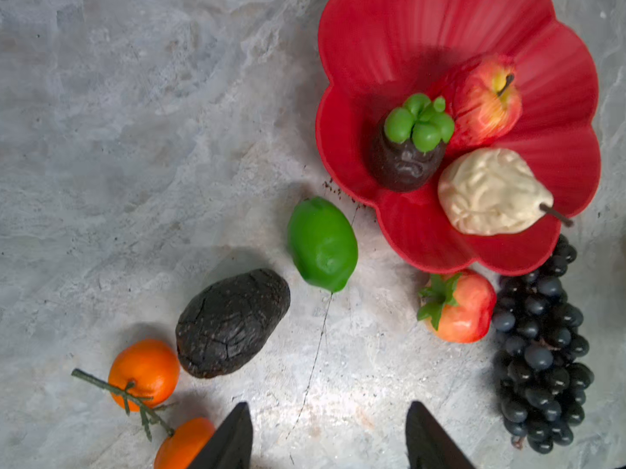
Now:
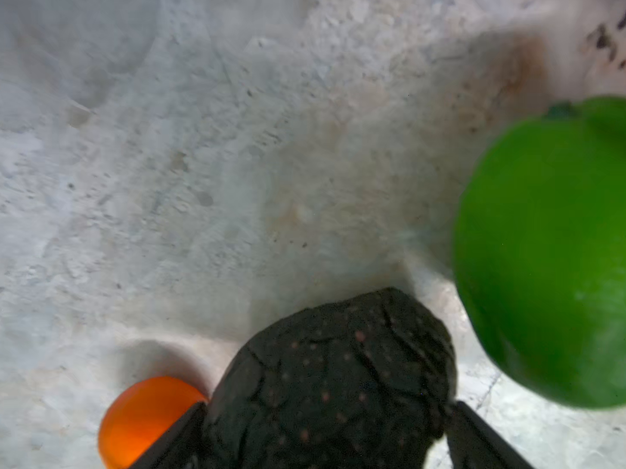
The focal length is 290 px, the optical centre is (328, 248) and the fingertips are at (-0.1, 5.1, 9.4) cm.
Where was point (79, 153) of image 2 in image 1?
[125, 223]
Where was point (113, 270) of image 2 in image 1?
[128, 281]
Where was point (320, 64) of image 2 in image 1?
[238, 191]
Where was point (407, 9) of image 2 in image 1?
[266, 175]
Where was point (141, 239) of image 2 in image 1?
[149, 262]
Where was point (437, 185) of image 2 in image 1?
[284, 230]
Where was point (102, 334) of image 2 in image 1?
[110, 323]
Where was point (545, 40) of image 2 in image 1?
[310, 185]
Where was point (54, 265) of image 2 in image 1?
[91, 281]
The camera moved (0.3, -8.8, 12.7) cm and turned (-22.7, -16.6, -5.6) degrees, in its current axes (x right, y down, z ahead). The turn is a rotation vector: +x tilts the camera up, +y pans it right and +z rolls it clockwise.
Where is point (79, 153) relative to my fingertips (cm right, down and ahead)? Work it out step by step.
Match in image 1: (125, 223)
Lens distortion: small
Without the rotation = (125, 223) rotated by (22.7, 16.6, 5.6) degrees = (224, 93)
Shift in x = 224 - 79 = 145 px
Pixels from centre = 224 - 328 = -104 px
Depth = (focal length * move right - pixels from centre * move ahead) / shift = (290 * 0.3 - (-104) * 12.7) / 145 = (87 - (-1320.8)) / 145 = 1407.8 / 145 = 9.7 cm
Right of the camera: about -8.4 cm
Down from the camera: about -3.0 cm
Offset = (right, down, depth) - fingertips = (-8.4, -3.0, 9.7) - (-0.1, 5.1, 9.4) = (-8.3, -8.1, 0.3) cm
Is that point where the fingertips would close? no
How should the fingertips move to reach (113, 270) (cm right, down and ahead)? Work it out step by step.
Match in image 1: (128, 281)
Lens distortion: small
Without the rotation = (128, 281) rotated by (22.7, 16.6, 5.6) degrees = (232, 152)
Shift in x = 232 - 113 = 119 px
Pixels from centre = 232 - 328 = -96 px
Depth = (focal length * move right - pixels from centre * move ahead) / shift = (290 * 0.3 - (-96) * 12.7) / 119 = (87 - (-1219.2)) / 119 = 1306.2 / 119 = 11.0 cm
Right of the camera = (x - centre x) * depth / focal length = (113 - 328) * 11.0 / 290 = -8.2 cm
Down from the camera = (y - centre y) * depth / focal length = (270 - 248) * 11.0 / 290 = 0.8 cm
Offset = (right, down, depth) - fingertips = (-8.2, 0.8, 11.0) - (-0.1, 5.1, 9.4) = (-8.1, -4.3, 1.6) cm
Is that point where the fingertips would close? no
